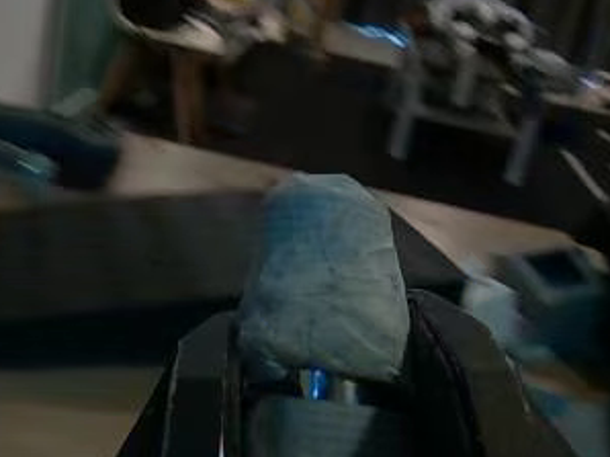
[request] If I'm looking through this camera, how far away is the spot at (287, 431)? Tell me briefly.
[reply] In this image, the depth of the spot at (287, 431) is roughly 3.5 inches.
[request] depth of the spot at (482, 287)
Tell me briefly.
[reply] The range from the camera to the spot at (482, 287) is 16.9 inches.
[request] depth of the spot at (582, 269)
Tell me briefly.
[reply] The camera is separated from the spot at (582, 269) by 18.4 inches.
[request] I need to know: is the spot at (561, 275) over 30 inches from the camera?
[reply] no
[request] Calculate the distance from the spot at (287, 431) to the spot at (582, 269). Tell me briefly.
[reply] Straight-line distance, the spot at (287, 431) to the spot at (582, 269): 16.1 inches.
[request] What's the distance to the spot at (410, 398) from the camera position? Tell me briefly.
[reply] Relative to the camera, the spot at (410, 398) sits at a depth of 3.8 inches.
